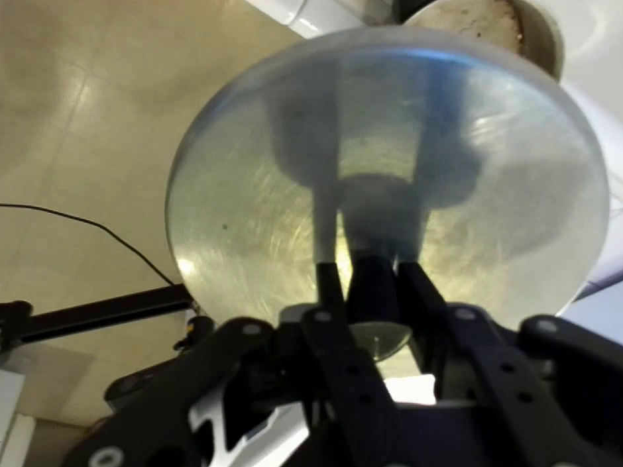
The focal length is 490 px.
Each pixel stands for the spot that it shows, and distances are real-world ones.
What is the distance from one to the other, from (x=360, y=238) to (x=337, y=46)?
0.202 ft

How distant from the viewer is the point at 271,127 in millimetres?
142

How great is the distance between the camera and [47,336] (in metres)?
0.52

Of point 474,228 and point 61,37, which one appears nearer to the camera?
point 474,228

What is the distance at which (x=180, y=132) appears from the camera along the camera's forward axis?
1.45 m

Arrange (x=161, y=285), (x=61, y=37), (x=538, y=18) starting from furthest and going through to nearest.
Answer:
(x=161, y=285) > (x=61, y=37) > (x=538, y=18)

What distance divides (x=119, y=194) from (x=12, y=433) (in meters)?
1.51

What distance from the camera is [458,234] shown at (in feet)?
0.53

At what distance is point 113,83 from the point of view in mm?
1328

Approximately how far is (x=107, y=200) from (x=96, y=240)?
0.19m

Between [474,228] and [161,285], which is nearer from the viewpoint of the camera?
[474,228]

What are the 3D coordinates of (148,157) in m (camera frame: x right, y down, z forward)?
(-0.510, -0.236, 1.491)

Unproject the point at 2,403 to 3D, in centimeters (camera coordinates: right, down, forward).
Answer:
(-123.7, 68.0, 187.7)

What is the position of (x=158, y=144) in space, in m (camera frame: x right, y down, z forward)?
(-0.470, -0.274, 1.464)

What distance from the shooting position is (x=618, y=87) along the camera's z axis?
503mm

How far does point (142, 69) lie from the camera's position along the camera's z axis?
1.31m

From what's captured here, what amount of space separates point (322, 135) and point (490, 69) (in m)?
0.05

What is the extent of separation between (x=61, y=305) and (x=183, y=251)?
1.97m

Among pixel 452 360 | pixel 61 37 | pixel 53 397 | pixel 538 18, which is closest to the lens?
pixel 452 360

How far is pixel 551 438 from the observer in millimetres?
79

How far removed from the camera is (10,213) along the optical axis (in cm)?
156.2

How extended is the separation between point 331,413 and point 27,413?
280.5 cm
